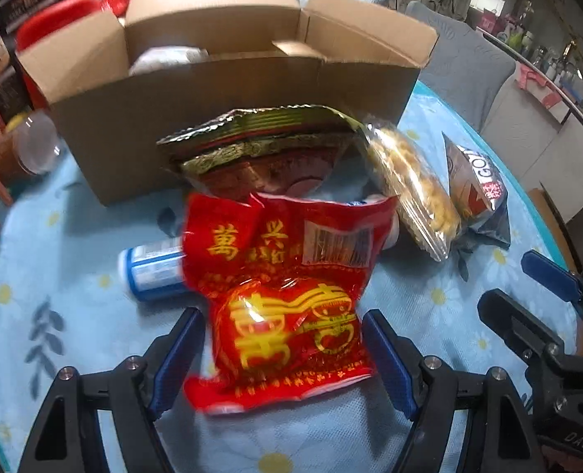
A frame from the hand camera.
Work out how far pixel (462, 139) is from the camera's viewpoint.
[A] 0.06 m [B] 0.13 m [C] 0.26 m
[C] 0.26 m
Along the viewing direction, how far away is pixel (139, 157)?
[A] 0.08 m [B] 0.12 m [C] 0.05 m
[B] 0.12 m
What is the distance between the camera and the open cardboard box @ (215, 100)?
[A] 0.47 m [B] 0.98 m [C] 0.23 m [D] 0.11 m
[D] 0.11 m
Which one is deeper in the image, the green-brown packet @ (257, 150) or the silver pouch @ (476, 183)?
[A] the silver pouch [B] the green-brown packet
[A] the silver pouch
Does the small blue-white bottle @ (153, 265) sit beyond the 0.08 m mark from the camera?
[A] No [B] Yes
[B] Yes
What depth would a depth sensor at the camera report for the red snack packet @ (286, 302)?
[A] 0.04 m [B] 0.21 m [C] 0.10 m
[C] 0.10 m
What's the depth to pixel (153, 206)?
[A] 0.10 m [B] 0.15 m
[B] 0.15 m
